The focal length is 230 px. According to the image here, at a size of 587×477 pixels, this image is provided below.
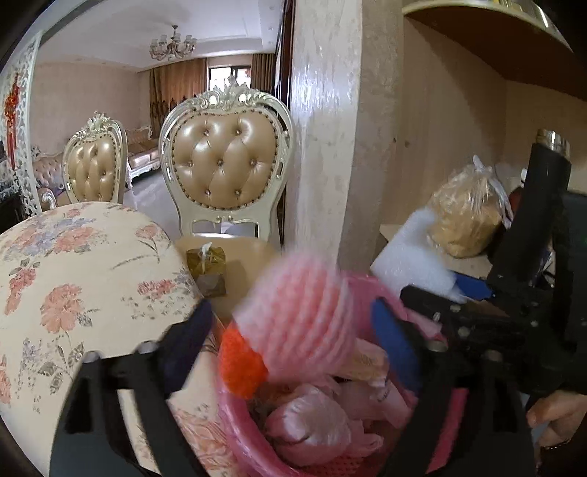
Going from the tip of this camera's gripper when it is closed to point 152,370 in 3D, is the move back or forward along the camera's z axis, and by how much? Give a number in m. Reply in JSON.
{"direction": "back", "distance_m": 0.068}

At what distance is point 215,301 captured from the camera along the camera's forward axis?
54.6cm

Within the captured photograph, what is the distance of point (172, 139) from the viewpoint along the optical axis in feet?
2.38

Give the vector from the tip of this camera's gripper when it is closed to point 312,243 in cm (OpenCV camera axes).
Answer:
(5.2, -2.9, 47.9)

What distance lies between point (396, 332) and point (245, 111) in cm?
85.9

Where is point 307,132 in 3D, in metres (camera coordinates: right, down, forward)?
(0.044, -0.335, 0.637)

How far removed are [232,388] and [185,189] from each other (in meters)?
0.83

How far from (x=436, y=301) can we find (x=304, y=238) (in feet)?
2.04

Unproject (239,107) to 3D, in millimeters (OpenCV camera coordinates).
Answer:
(-205, -505, 729)

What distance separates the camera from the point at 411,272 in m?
0.15

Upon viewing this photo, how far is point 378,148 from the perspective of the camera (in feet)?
0.97

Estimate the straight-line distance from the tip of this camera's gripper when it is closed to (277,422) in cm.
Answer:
10.7

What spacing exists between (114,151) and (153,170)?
3.55 m

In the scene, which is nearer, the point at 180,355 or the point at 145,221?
the point at 180,355

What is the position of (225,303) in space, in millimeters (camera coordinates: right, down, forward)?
(-175, 159, 546)

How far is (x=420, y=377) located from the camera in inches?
2.49

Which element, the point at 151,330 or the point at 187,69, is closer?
the point at 151,330

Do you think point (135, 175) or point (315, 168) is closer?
point (315, 168)

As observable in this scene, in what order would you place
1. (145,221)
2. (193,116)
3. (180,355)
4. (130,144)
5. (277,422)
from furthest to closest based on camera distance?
(130,144)
(193,116)
(145,221)
(277,422)
(180,355)

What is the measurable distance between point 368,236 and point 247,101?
701mm

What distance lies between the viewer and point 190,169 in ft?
2.51

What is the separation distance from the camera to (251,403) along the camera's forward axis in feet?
0.45

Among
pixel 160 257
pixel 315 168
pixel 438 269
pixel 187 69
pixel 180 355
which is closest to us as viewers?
pixel 180 355

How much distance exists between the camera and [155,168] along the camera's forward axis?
3.63 metres

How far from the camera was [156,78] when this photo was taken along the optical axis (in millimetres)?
3523

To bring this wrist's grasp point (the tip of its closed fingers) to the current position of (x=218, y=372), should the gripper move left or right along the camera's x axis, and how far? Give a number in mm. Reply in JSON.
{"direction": "left", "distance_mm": 54}

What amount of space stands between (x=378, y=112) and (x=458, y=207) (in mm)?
174
